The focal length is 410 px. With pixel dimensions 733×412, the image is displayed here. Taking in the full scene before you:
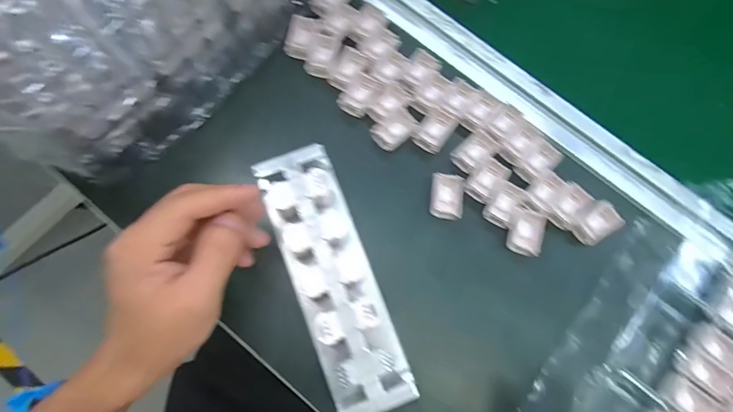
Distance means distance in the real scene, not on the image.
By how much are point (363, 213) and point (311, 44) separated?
0.519ft

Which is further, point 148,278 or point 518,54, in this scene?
point 518,54

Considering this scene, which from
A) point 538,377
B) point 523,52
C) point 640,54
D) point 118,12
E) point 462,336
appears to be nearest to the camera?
point 118,12

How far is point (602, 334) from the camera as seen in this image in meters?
0.32

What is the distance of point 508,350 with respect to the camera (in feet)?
1.08

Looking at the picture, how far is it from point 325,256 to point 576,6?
1.07 metres

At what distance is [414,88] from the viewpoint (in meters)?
0.36

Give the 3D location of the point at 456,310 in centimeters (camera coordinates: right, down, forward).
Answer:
(7.8, 9.0, 35.3)

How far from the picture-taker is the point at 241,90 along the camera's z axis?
1.174 feet

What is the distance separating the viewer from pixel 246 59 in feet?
1.20

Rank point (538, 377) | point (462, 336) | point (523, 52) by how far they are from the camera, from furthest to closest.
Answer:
point (523, 52) → point (462, 336) → point (538, 377)

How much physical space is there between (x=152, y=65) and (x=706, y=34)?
1.09 metres

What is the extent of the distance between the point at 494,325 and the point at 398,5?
0.30m

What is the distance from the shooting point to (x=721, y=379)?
0.31 metres

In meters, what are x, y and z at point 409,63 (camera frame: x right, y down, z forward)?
(0.038, -0.126, 0.361)

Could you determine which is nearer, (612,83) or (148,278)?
(148,278)

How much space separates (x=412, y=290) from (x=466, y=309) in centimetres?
4.9

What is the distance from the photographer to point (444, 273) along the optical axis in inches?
14.17

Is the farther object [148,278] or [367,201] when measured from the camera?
[367,201]

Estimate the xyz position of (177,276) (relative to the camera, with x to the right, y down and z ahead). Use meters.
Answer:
(-0.110, 0.041, 0.236)

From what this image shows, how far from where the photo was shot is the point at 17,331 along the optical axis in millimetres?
1030

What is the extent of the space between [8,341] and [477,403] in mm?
1225

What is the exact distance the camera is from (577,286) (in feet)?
1.09
